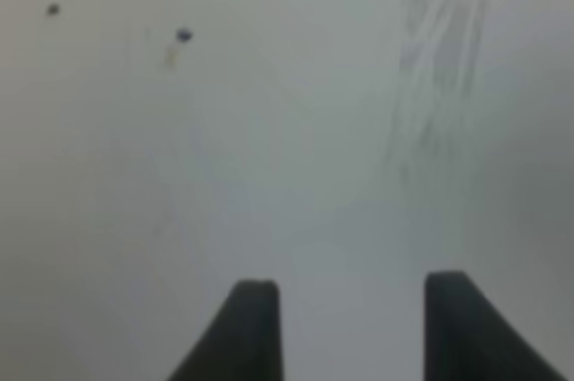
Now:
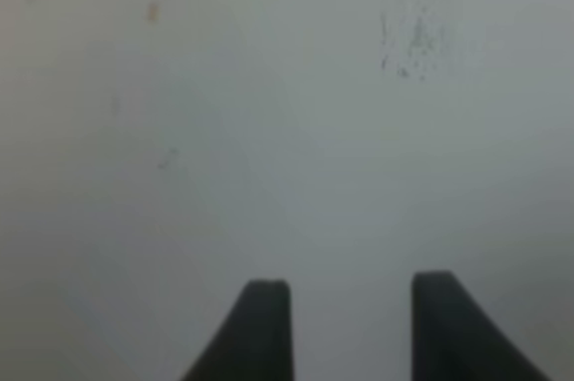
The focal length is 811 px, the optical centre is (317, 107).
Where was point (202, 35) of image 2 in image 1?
[214, 93]
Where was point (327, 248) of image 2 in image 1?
[293, 348]
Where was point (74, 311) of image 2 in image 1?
[47, 366]
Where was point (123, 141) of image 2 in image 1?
[119, 197]
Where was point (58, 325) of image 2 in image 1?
[30, 379]
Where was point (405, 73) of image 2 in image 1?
[403, 177]
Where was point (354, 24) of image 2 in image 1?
[365, 112]
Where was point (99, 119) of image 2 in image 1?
[99, 167]
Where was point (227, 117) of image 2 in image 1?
[223, 191]
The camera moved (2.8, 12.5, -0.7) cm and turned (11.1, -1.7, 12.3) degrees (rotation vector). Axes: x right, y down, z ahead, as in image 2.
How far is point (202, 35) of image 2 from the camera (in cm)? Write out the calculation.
Same point in image 1: (214, 93)
Lens distortion: small
With the camera's turn undone = (214, 93) rotated by (-11.1, 1.7, -12.3) degrees = (253, 270)
Parallax in y = 270 - 35 = 235 px
Pixels from centre = 270 - 107 = 163 px
Depth = (focal length * move down - pixels from centre * move ahead) / parallax = (811 * 12.5 - 163 * (-0.7)) / 235 = (10137.5 - (-114.1)) / 235 = 10251.6 / 235 = 43.6 cm
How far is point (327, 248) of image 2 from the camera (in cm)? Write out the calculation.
Same point in image 1: (293, 348)
Lens distortion: small
With the camera's turn undone = (293, 348) rotated by (-11.1, 1.7, -12.3) degrees = (390, 528)
Parallax in y = 528 - 248 = 280 px
Pixels from centre = 528 - 107 = 421 px
Depth = (focal length * move down - pixels from centre * move ahead) / parallax = (811 * 12.5 - 421 * (-0.7)) / 280 = (10137.5 - (-294.7)) / 280 = 10432.2 / 280 = 37.3 cm
